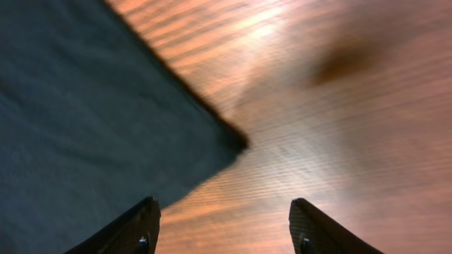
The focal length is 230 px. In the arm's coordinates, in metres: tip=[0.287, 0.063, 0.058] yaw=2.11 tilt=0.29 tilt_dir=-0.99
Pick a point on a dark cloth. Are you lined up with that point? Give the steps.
Dark cloth: at (114, 140)
Going straight down, the gripper lands at: (253, 136)
Error right in the image ≈ -0.121 m
Error up in the image ≈ -0.024 m
Image right, in the arm's axes = (cos(yaw), sin(yaw)) = (cos(2.11), sin(2.11)) = (-0.513, 0.858)
Image up, in the arm's axes = (-sin(yaw), cos(yaw)) = (-0.858, -0.513)
Move = error right × image right + error up × image up = -0.121 × (-0.513, 0.858) + (-0.024) × (-0.858, -0.513) = (0.083, -0.092) m
Target = tip + move = (0.287, 0.063) + (0.083, -0.092) = (0.370, -0.029) m
Distance to move = √(0.083² + (-0.092)²) = 0.124 m
Lined up (within 0.02 m)? 0.124 ≥ 0.02, so no
